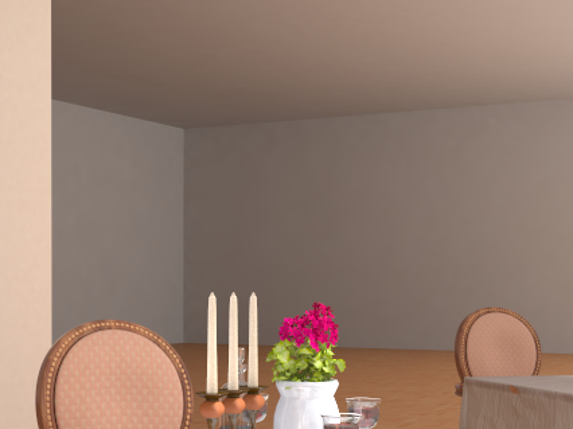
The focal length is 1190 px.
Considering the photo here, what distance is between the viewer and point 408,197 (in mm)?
20397

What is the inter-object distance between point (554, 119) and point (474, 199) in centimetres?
178

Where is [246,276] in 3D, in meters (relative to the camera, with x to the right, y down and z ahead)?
(-0.72, 1.12, 21.66)

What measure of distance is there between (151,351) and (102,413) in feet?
0.64

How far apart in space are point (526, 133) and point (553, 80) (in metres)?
2.08

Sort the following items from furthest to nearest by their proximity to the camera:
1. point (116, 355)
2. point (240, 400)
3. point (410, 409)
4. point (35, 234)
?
point (410, 409), point (35, 234), point (116, 355), point (240, 400)

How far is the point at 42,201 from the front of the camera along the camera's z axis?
6.31 meters

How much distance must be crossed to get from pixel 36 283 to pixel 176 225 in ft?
52.1

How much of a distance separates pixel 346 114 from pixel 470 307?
393cm

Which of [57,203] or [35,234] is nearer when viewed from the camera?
[35,234]

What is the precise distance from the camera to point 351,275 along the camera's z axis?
20.8m

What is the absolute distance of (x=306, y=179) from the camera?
21.3 meters

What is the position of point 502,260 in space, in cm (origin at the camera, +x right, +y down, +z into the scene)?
(348, 75, 1960)

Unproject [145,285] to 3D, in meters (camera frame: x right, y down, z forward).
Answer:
(-2.50, 1.26, 21.10)

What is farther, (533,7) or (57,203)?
(57,203)

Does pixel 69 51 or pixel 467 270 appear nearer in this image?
pixel 69 51

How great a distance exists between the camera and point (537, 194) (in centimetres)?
1942

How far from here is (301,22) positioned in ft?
44.8

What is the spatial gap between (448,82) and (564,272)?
3.76 metres

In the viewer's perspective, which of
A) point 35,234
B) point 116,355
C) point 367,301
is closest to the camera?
point 116,355

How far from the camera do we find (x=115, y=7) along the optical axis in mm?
12834

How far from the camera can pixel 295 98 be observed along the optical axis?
19039 millimetres

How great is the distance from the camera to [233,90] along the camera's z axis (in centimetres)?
1823
